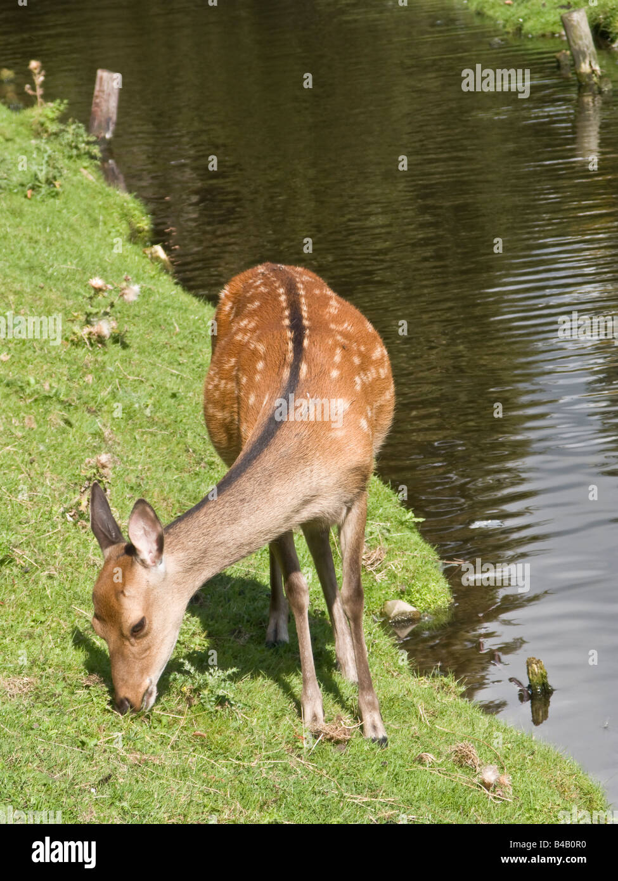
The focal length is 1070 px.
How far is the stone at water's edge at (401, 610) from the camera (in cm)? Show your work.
Endpoints: (382, 613), (419, 610)
Physical span ~ 27.0 cm
Span in the image = sqrt((419 - 382)**2 + (613 - 610)**2) = 37 px
Depth = focal length * physical span / span in the image = 1070 * 27.0 / 37 = 780.8 cm
